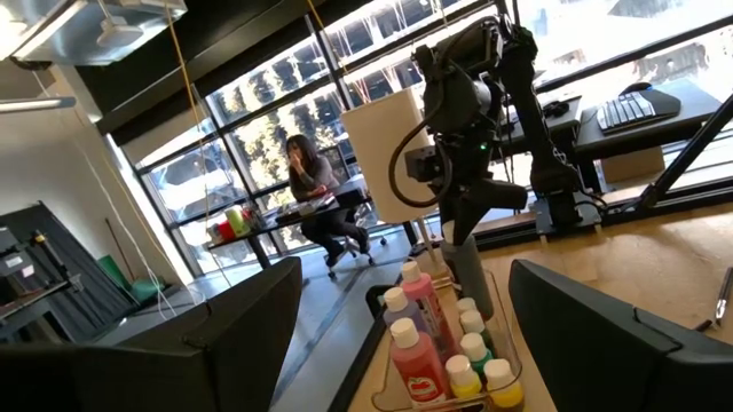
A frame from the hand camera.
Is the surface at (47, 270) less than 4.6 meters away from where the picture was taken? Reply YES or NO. YES
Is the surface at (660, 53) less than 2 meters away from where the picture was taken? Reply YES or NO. NO
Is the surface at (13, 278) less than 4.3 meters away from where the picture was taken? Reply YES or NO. YES
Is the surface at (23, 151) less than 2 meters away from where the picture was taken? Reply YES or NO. NO
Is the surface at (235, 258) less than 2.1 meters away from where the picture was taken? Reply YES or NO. NO
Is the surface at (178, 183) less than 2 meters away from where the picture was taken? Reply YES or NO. NO
